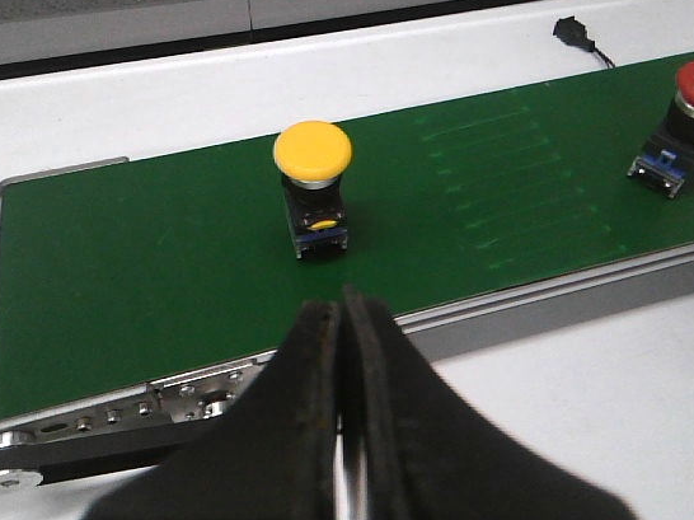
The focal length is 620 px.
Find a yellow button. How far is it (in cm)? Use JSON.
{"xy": [313, 150], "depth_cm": 29.2}
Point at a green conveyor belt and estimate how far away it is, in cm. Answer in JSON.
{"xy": [146, 270], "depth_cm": 34.4}
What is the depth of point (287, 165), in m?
0.29
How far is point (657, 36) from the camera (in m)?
0.58
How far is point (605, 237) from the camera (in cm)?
36.0
